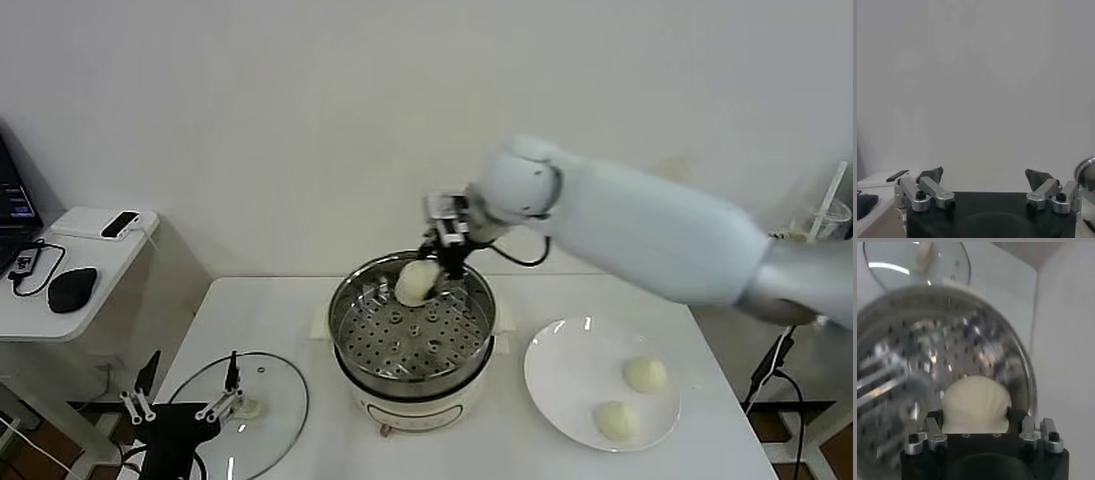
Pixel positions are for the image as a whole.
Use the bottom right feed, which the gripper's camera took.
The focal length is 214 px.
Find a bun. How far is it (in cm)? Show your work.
Position in the image: (976, 404)
Edge pixels: (944, 405), (1011, 405)
Span in pixels = 1011 - 944 = 67 px
True span ≈ 7.2 cm
Depth = focal length · true span / span in pixels = 214 · 7.2 / 67 = 23.0 cm
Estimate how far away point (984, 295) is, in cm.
63.2
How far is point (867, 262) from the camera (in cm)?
51.0
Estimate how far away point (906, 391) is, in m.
0.333
